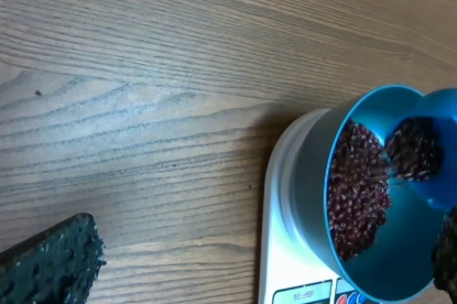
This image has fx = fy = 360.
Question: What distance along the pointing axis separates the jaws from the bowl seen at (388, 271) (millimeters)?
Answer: 143 millimeters.

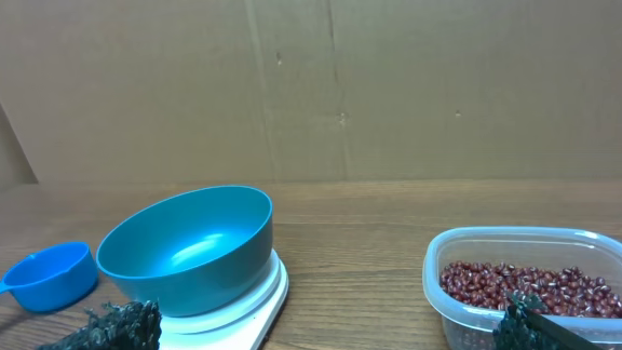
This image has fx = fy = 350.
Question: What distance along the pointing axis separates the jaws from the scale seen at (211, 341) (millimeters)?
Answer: 153 millimeters.

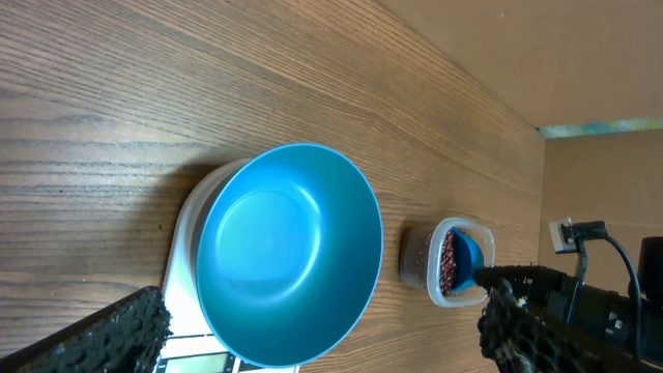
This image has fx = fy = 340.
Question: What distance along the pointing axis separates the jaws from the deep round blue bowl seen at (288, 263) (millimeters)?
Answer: 181 millimeters.

